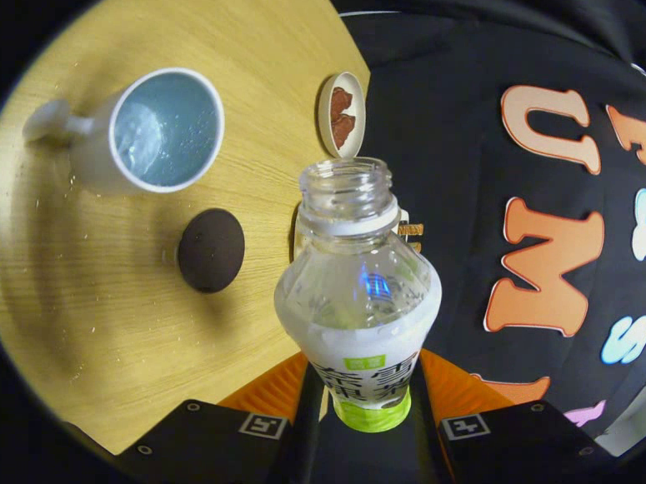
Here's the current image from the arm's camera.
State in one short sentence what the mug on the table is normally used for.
It is used for drinking beverages.
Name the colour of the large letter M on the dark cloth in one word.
Orange
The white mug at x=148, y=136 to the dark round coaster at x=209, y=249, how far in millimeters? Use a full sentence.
The actual distance between the white mug at x=148, y=136 and the dark round coaster at x=209, y=249 is close to 161 mm.
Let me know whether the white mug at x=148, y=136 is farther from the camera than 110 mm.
Yep.
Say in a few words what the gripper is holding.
A clear plastic bottle
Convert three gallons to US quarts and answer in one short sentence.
Three US gallons equal 12 quarts.
